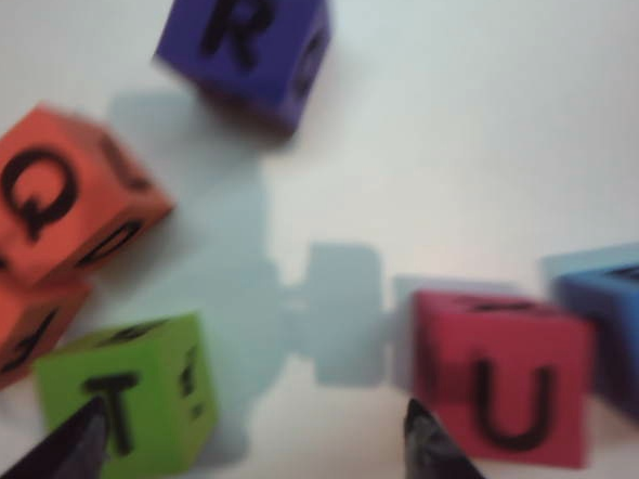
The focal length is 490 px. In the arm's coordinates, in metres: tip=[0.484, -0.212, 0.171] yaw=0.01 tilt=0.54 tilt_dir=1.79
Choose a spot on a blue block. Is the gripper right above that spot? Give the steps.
Blue block: pixel (247, 31)
Spot straight below the gripper: (314, 311)
Gap right in the picture ≈ -0.021 m
Gap up in the picture ≈ 0.105 m
Picture right, in the arm's axes = (cos(yaw), sin(yaw)) = (cos(0.01), sin(0.01)) = (1.000, 0.010)
Picture up, in the arm's axes = (-sin(yaw), cos(yaw)) = (-0.010, 1.000)
Move = gap right × picture right + gap up × picture up = -0.021 × (1.000, 0.010) + 0.105 × (-0.010, 1.000) = (-0.022, 0.105) m
New position = tip + move = (0.484, -0.212) + (-0.022, 0.105) = (0.462, -0.107) m
Distance to move = √((-0.022)² + 0.105²) = 0.107 m
Lined up (within 0.02 m)? 0.107 ≥ 0.02, so no
